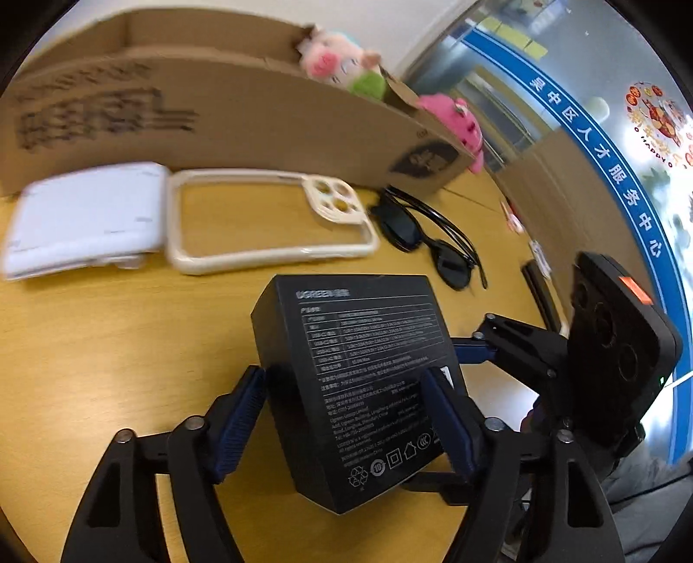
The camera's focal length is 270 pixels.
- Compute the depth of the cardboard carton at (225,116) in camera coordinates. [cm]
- Roughly 12 centimeters.
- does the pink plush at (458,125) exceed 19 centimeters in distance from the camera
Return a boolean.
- True
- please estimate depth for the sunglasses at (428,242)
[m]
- 0.25 meters, roughly.
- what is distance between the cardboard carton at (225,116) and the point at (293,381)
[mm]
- Straight line: 147 millimeters.
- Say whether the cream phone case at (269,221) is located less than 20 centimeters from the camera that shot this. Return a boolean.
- True
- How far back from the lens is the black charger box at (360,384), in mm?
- It's about 101 millimeters away.
